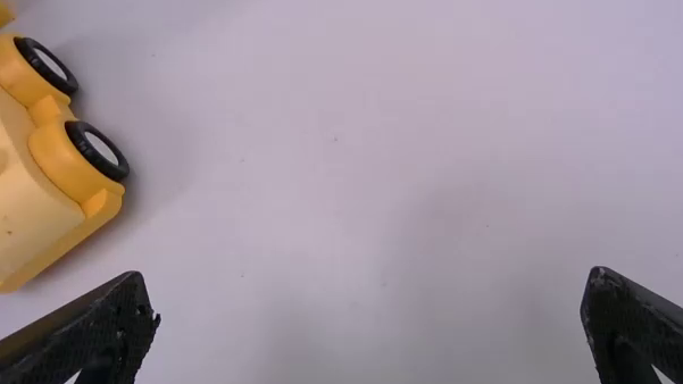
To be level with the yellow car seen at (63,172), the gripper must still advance 5.3 centimetres.
